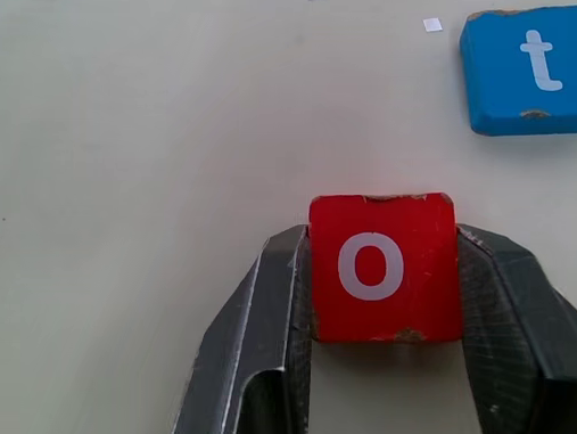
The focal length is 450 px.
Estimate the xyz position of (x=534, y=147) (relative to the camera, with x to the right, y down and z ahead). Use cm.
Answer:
(6.0, -1.7, 10.6)

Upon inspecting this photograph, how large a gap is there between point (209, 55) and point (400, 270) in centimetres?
7.9

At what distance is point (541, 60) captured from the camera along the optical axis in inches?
4.16

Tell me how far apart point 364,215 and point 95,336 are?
0.218ft

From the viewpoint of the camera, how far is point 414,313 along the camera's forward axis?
9.2cm

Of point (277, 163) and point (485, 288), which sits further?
point (277, 163)

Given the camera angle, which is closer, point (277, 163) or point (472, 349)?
point (472, 349)

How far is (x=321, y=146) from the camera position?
111mm

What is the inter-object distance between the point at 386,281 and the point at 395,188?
0.075ft

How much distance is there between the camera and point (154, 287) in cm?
10.5

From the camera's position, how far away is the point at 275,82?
12.1cm

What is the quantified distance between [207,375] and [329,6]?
0.11 metres

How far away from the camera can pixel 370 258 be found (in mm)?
97

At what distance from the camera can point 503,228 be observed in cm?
9.7

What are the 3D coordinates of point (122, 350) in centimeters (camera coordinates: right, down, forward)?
(-3.6, 2.9, 10.0)

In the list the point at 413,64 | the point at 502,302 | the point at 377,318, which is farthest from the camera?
the point at 413,64

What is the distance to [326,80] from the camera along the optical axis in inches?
4.71

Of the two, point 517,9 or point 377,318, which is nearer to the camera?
point 377,318

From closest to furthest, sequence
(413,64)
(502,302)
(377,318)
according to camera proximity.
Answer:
(502,302), (377,318), (413,64)

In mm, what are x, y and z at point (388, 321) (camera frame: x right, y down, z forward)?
(21, 22, 92)

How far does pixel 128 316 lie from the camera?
0.339 feet

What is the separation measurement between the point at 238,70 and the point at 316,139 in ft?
0.10

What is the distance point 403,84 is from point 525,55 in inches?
1.17
